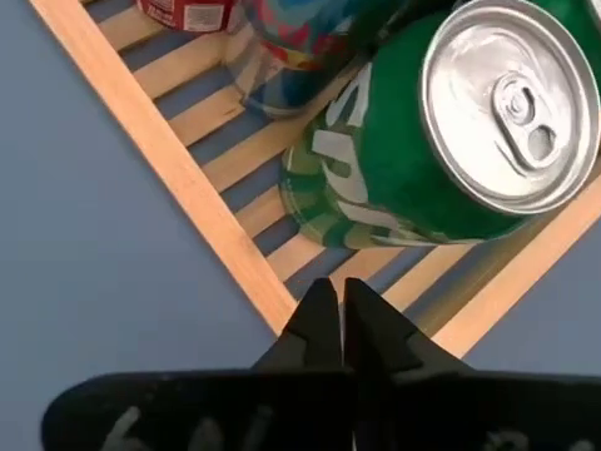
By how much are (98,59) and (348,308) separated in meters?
0.16

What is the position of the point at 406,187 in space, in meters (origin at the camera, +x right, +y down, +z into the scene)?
(0.027, -0.010, 0.102)

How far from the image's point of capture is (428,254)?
0.22m

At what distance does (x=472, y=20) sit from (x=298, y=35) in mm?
59

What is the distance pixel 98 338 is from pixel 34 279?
0.120 ft

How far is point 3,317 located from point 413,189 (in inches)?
6.76

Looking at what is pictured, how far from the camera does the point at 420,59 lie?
93 mm

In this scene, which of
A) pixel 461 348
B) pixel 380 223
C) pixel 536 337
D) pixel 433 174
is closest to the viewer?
pixel 433 174

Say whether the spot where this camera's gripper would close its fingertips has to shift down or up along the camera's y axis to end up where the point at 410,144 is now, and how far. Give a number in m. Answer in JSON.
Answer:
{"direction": "up", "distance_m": 0.038}

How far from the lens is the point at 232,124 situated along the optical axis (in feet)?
0.66

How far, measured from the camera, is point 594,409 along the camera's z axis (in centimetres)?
3.6

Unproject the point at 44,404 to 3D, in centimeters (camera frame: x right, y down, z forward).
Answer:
(-10.6, 7.4, 16.6)

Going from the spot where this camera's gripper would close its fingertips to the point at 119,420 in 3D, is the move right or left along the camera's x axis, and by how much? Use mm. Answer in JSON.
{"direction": "left", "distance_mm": 27}

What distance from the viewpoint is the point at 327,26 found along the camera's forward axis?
126mm

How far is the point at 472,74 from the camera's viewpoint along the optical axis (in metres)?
0.09

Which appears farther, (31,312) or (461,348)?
(461,348)

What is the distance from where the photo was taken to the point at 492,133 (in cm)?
9.4

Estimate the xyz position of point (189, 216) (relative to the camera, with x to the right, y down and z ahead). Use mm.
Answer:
(-49, -4, 179)

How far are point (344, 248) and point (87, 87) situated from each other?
0.15m

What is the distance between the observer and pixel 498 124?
3.70 inches

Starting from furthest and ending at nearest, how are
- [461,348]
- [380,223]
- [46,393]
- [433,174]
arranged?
[461,348]
[46,393]
[380,223]
[433,174]

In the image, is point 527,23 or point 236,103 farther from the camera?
point 236,103

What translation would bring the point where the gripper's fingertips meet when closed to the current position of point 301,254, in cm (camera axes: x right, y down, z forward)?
(-1.0, -0.5, 9.2)

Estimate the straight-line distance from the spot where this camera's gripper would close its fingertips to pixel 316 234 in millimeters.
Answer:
76

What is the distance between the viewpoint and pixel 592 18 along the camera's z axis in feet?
0.36

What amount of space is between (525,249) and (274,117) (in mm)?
150

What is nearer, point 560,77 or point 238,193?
point 560,77
